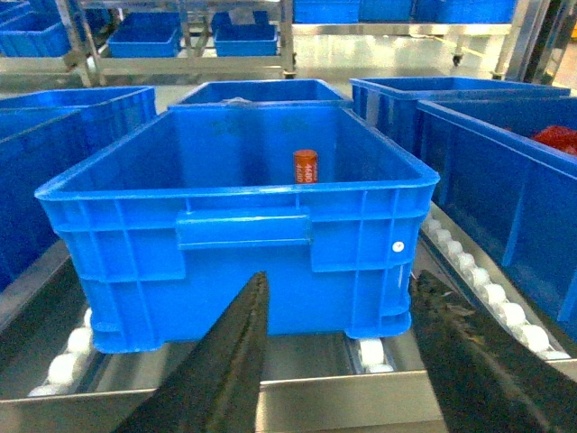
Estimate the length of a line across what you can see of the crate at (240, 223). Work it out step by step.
Actual span: about 30.1 cm
Edge pixels: (59, 234), (426, 212)
Span in the image = sqrt((426 - 59)^2 + (234 - 212)^2) = 368 px
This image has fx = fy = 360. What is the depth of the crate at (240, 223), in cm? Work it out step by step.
Depth = focal length * actual span / span in the image = 360 * 30.1 / 368 = 29.4 cm
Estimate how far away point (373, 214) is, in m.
0.295
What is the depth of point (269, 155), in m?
0.684
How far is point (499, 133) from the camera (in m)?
0.450
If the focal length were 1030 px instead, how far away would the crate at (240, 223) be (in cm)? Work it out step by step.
Depth = focal length * actual span / span in the image = 1030 * 30.1 / 368 = 84.2 cm
